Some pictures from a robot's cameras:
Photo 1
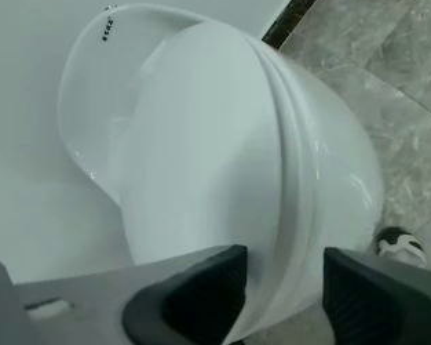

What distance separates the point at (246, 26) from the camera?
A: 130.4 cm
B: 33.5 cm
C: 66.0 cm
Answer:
C
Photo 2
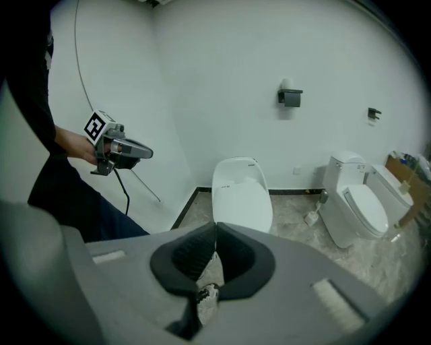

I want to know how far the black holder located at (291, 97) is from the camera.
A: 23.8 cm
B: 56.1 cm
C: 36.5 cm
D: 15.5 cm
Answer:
B
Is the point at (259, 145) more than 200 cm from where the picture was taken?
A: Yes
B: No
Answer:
B
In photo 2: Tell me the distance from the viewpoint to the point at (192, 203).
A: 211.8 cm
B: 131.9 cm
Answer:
B
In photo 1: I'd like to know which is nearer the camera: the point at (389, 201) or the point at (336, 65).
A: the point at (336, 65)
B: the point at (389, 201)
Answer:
B
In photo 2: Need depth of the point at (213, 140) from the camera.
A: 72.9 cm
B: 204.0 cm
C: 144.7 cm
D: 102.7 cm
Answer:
D
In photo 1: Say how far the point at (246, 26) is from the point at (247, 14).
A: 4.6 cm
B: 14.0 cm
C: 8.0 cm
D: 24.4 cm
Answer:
A
